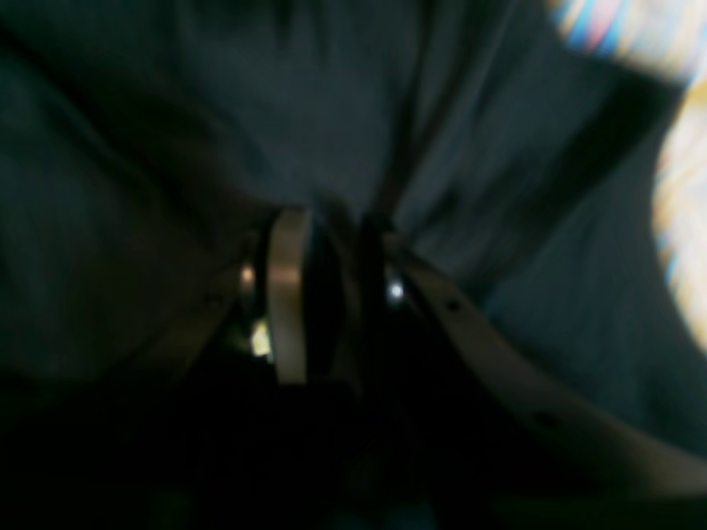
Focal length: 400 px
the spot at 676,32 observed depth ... 13.8cm
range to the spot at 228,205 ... 12.0cm
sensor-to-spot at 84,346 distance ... 11.7cm
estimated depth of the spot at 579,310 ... 13.0cm
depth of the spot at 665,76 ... 13.7cm
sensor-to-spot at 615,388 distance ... 12.7cm
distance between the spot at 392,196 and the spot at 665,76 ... 10.0cm
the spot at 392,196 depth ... 12.2cm
